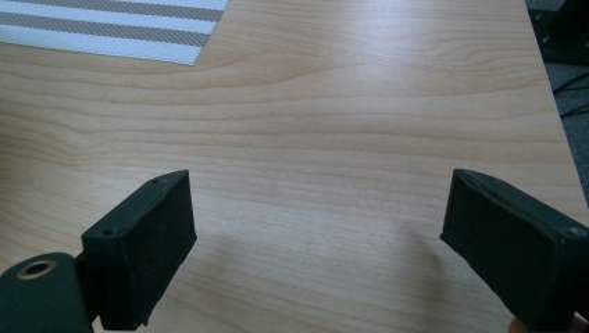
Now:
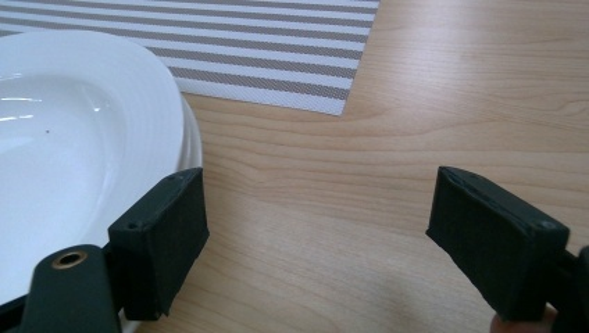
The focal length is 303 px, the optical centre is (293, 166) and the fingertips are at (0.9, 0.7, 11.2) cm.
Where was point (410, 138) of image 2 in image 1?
[267, 86]
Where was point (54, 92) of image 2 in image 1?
out of view
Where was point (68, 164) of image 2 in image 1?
out of view
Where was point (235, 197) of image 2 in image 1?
[46, 168]
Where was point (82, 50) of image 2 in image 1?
out of view
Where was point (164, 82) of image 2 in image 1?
out of view
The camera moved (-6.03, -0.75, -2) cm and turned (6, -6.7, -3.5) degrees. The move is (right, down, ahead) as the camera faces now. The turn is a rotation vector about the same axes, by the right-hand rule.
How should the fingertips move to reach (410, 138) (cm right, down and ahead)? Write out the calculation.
Match in image 1: (267, 86)
Lens distortion: small
Without the rotation = (267, 86) rotated by (-6, 6.7, 3.5) degrees = (307, 119)
Parallax in x = 307 - 410 = -103 px
Pixels from centre = 307 - 293 = 14 px
Depth = (focal length × move right - pixels from centre × move ahead) / parallax = (303 × (-6.03) - 14 × (-2)) / (-103) = (-1827.09 - (-28)) / (-103) = -1799.09 / (-103) = 17.5 cm
Right of the camera = (x - centre x) × depth / focal length = (410 - 293) × 17.5 / 303 = 6.8 cm
Down from the camera = (y - centre y) × depth / focal length = (138 - 166) × 17.5 / 303 = -1.6 cm
Offset = (right, down, depth) - fingertips = (6.8, -1.6, 17.5) - (0.9, 0.7, 11.2) = (5.9, -2.3, 6.3) cm
Would the fingertips close on that exact spot? no
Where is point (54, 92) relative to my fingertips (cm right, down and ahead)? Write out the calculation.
Match in image 1: out of view, so can't triangulate
Depth by eye ≈ 16.5 cm
Right of the camera ≈ -13.2 cm
Down from the camera ≈ -4.1 cm
Offset = (right, down, depth) - fingertips = (-13.2, -4.1, 16.5) - (0.9, 0.7, 11.2) = (-14.1, -4.8, 5.3) cm
Would the fingertips close on that exact spot? no
